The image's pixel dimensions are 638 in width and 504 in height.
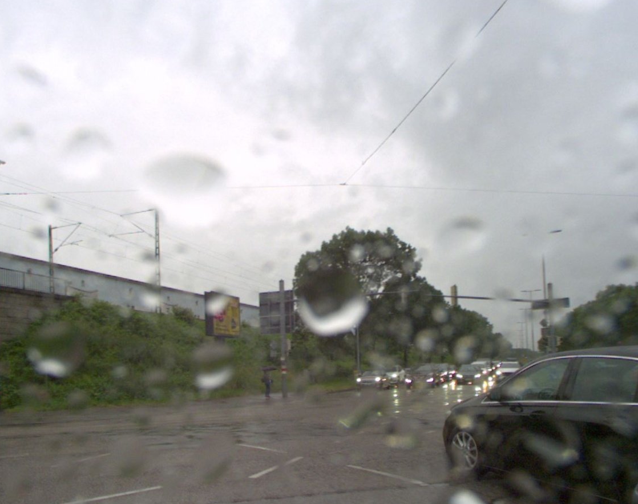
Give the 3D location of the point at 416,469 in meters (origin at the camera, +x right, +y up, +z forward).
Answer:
(1.27, -2.80, 7.04)

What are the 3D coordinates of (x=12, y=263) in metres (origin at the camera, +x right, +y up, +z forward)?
(-34.73, -1.11, 60.12)

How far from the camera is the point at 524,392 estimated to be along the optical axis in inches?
238

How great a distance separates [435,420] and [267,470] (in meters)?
6.11

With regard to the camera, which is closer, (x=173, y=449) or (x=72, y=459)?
(x=72, y=459)

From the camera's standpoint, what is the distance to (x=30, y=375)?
25403mm

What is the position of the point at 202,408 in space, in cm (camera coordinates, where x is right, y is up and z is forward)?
(-518, -674, 2331)

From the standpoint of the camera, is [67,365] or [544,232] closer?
[67,365]

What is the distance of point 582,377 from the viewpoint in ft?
17.3

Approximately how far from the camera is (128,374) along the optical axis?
26.6 meters

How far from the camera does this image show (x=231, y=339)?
43.7 meters

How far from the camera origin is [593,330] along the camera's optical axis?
2591 inches

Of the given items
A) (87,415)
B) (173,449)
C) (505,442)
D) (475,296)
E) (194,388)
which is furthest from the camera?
(475,296)

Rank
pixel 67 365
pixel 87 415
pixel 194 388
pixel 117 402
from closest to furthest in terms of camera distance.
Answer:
pixel 87 415 < pixel 117 402 < pixel 67 365 < pixel 194 388

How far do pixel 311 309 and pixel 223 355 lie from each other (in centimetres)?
1129

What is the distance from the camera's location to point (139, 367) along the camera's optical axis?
2811 cm

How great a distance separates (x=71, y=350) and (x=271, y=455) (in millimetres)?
22206

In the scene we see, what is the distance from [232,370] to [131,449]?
24058mm

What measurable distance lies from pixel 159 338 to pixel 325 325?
840 inches

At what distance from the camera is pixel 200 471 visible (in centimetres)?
709

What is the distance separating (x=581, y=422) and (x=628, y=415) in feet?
1.79

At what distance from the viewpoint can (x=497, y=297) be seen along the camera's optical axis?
34.8 meters

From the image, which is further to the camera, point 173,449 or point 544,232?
point 544,232
